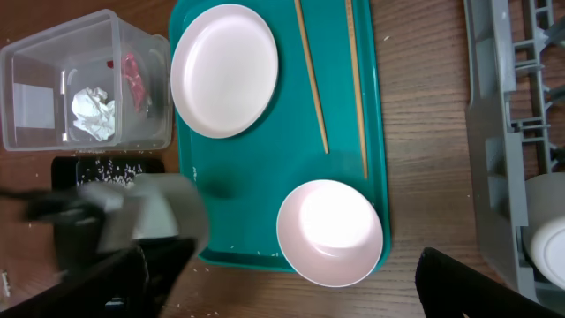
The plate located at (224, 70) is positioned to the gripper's left.
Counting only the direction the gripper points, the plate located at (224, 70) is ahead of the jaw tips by 14.2 inches.
